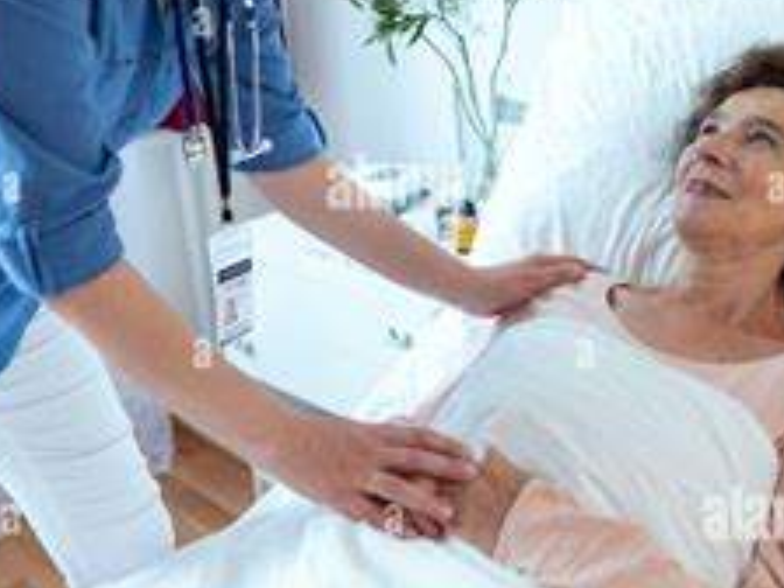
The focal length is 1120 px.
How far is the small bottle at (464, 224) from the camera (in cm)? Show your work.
Edge pixels: (467, 199), (462, 255)
Real size ≈ 8.8 cm
Apparent size = sqrt((467 - 462)^2 + (255 - 199)^2) = 56 px
Depth = focal length * real size / apparent size = 1120 * 8.8 / 56 = 176.0 cm
